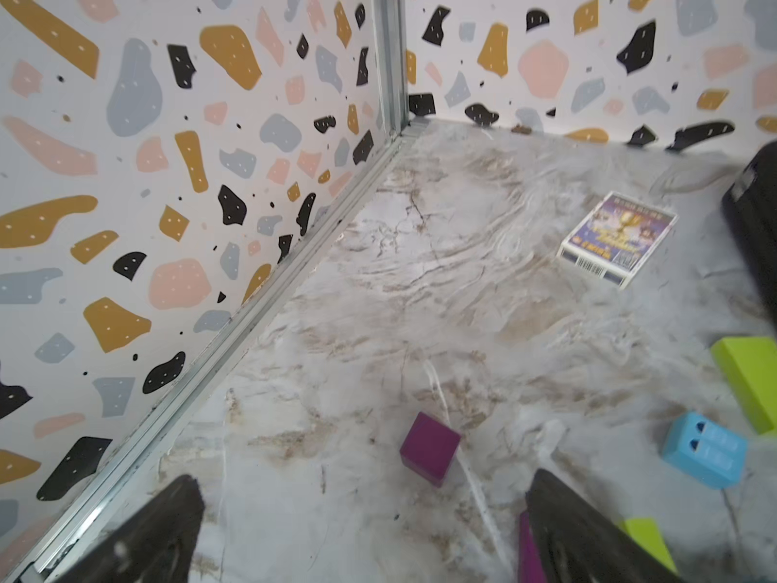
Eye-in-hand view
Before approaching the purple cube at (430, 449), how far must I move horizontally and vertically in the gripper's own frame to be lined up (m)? right: 0.042 metres, down: 0.080 metres
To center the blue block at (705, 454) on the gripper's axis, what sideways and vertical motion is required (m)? right: 0.200 metres, down: 0.071 metres
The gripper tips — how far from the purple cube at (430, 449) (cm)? roughly 12.2 centimetres
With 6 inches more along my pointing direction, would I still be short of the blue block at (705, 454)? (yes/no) no
